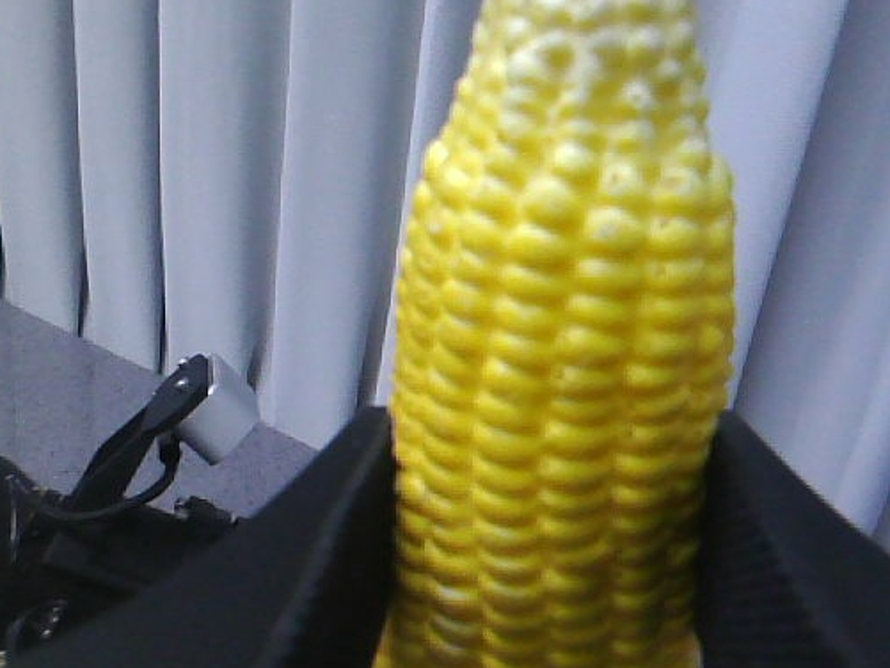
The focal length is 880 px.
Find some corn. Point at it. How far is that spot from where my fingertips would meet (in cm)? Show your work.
Where the fingertips would meet: pixel (556, 466), depth ≈ 12.0 cm
Corn: pixel (564, 288), depth ≈ 9.2 cm
Ahead = object depth − fingertip depth = 9.2 − 12.0 = -2.8 cm
Right of the fingertips ≈ 0.1 cm
Down from the fingertips ≈ -2.6 cm
Straight-line distance = √(ahead² + right² + down²) = √((-2.8)² + 0.1² + (-2.6)²) = 3.8 cm
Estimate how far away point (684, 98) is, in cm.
9.6
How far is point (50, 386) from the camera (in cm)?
90.2
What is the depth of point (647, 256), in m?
0.09
